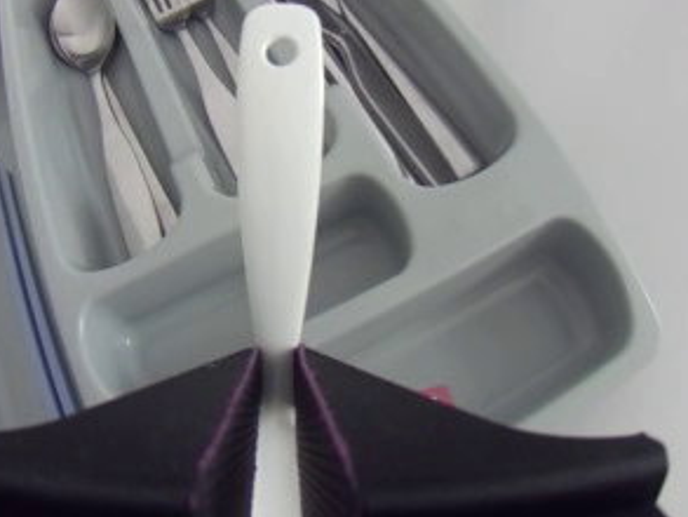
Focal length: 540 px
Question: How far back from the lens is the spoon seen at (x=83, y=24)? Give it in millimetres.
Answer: About 272 millimetres.

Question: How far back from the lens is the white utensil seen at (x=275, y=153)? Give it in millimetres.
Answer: About 91 millimetres.

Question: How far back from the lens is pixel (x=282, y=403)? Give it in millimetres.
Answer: About 105 millimetres.

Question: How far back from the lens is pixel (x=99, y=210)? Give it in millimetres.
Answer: About 242 millimetres.

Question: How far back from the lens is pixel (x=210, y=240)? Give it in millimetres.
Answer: About 188 millimetres.

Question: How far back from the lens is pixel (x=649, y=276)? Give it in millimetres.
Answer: About 218 millimetres.

